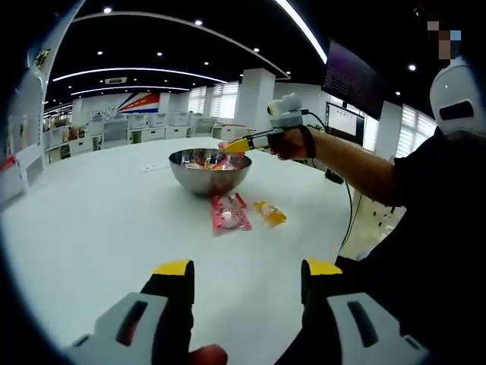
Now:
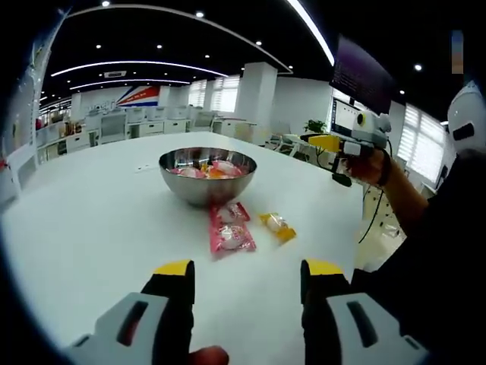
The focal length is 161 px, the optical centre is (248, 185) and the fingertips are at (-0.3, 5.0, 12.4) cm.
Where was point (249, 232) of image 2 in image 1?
[245, 216]
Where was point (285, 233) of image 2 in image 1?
[276, 216]
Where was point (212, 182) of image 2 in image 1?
[214, 173]
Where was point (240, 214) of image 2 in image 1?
[238, 202]
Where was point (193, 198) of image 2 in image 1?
[198, 188]
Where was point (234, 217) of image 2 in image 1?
[232, 204]
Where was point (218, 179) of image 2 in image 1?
[219, 170]
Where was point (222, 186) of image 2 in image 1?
[222, 177]
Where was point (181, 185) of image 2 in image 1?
[188, 177]
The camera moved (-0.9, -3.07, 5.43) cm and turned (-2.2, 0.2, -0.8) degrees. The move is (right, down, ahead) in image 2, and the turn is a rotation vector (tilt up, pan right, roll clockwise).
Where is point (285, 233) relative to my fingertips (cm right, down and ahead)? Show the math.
Same point in image 1: (276, 216)
Lens distortion: small
Without the rotation = (276, 216) rotated by (2.2, -0.2, 0.8) degrees = (275, 210)
Parallax in y = 210 - 233 = -23 px
Pixels from centre = 210 - 185 = 25 px
Depth = (focal length * move down - pixels from centre * move ahead) / parallax = (161 * (-3.07) - 25 * 5.43) / (-23) = (-494.27 - 135.75) / (-23) = -630.02 / (-23) = 27.4 cm
Right of the camera: about 6.8 cm
Down from the camera: about 8.5 cm
From the fingertips = (right, down, depth) - fingertips = (6.8, 8.5, 27.4) - (-0.3, 5.0, 12.4) = (7.1, 3.5, 15.0) cm
Is that point where the fingertips would close? no
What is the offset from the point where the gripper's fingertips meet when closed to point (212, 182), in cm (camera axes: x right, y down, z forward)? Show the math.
Same point in image 1: (214, 173)
Lens distortion: small
Without the rotation = (214, 173) rotated by (2.2, -0.2, 0.8) degrees = (214, 166)
Parallax in y = 166 - 182 = -16 px
Pixels from centre = 166 - 185 = -19 px
Depth = (focal length * move down - pixels from centre * move ahead) / parallax = (161 * (-3.07) - (-19) * 5.43) / (-16) = (-494.27 - (-103.17)) / (-16) = -391.1 / (-16) = 24.4 cm
Right of the camera: about -5.6 cm
Down from the camera: about -0.4 cm
From the fingertips = (right, down, depth) - fingertips = (-5.6, -0.4, 24.4) - (-0.3, 5.0, 12.4) = (-5.3, -5.4, 12.0) cm
Is that point where the fingertips would close? no
